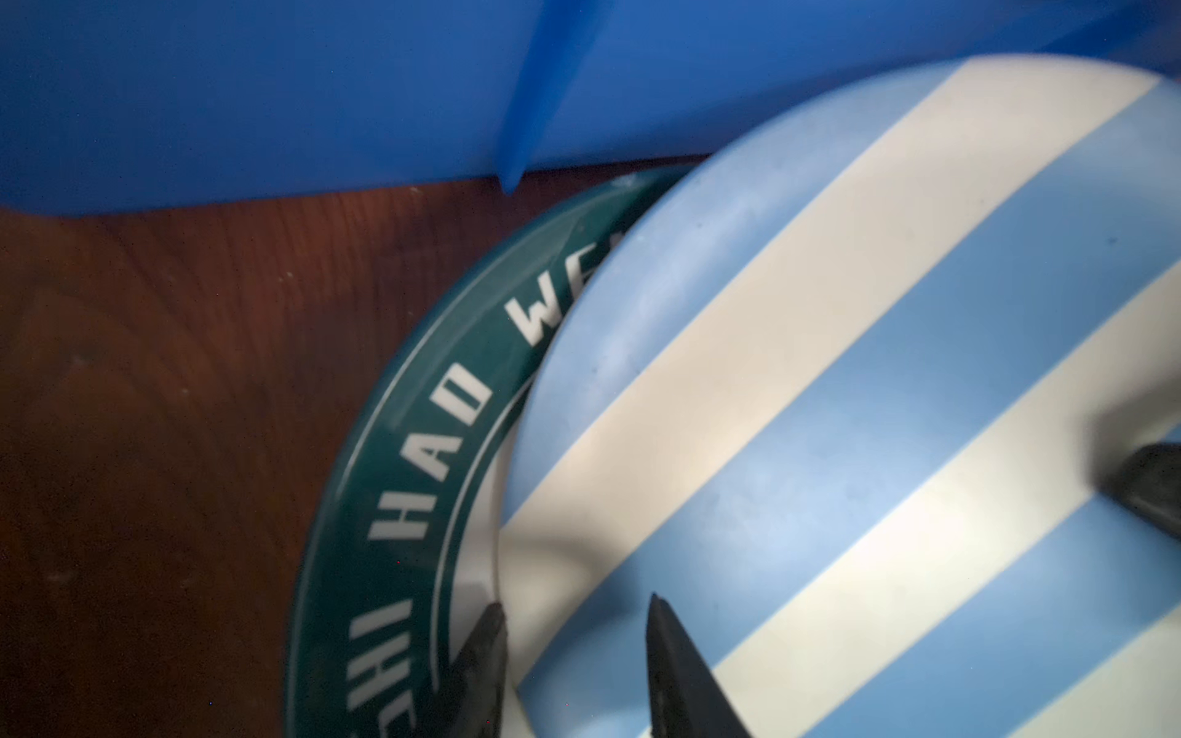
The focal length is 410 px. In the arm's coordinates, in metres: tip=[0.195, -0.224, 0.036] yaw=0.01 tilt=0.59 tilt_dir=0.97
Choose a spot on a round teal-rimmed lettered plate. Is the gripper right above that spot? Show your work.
Round teal-rimmed lettered plate: pixel (395, 590)
Spot straight below the gripper: (570, 612)
Offset right in the image ≈ -0.038 m
Offset up in the image ≈ 0.011 m
Image right, in the arm's axes = (cos(yaw), sin(yaw)) = (cos(0.01), sin(0.01)) = (1.000, 0.010)
Image up, in the arm's axes = (-sin(yaw), cos(yaw)) = (-0.010, 1.000)
Move = offset right * image right + offset up * image up = -0.038 * (1.000, 0.010) + 0.011 * (-0.010, 1.000) = (-0.038, 0.011) m
Goal = tip + move = (0.195, -0.224) + (-0.038, 0.011) = (0.157, -0.213) m
Length of the move = sqrt((-0.038)^2 + 0.011^2) = 0.040 m
Lined up (within 0.02 m)? 0.040 >= 0.02, so no
